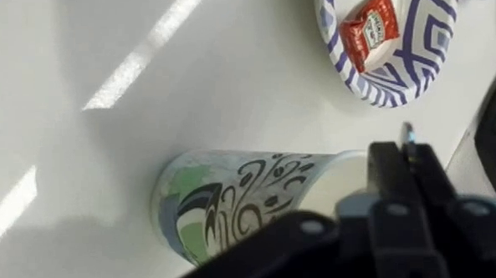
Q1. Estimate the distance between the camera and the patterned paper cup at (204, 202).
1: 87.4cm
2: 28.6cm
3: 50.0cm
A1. 2

